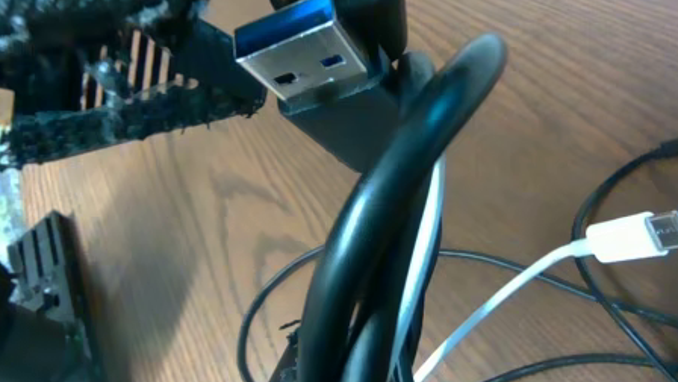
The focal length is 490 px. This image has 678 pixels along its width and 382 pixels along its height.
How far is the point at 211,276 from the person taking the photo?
417 millimetres

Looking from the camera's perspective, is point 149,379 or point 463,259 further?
point 149,379

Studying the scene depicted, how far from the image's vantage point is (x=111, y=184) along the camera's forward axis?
56.1cm

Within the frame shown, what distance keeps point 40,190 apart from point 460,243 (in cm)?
55.6

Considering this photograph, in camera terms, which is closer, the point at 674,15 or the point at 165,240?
the point at 674,15

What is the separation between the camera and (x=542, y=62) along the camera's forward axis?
0.40m

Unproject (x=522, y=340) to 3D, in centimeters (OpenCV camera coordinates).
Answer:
(10.7, 8.7, 28.8)

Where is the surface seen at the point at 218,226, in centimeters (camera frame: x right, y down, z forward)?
(-11.1, 3.3, 44.7)

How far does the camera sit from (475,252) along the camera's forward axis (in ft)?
1.08

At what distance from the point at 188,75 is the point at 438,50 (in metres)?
0.36

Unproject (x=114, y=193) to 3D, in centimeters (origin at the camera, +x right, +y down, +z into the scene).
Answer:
(-25.6, 0.3, 54.8)

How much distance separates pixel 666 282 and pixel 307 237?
0.786 feet

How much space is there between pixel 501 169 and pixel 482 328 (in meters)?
0.12

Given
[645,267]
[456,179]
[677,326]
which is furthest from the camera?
[456,179]

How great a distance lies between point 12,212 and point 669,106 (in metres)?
1.00

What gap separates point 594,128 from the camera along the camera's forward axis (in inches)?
13.68

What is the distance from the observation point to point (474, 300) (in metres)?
0.31

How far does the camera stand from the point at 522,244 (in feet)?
1.05

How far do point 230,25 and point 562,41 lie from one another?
1.394 feet

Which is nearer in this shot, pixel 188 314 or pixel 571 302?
pixel 571 302

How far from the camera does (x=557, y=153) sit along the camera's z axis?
34.8 cm

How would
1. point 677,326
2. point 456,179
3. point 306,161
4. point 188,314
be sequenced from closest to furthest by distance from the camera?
point 677,326 → point 456,179 → point 188,314 → point 306,161

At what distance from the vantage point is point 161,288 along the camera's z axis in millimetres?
433
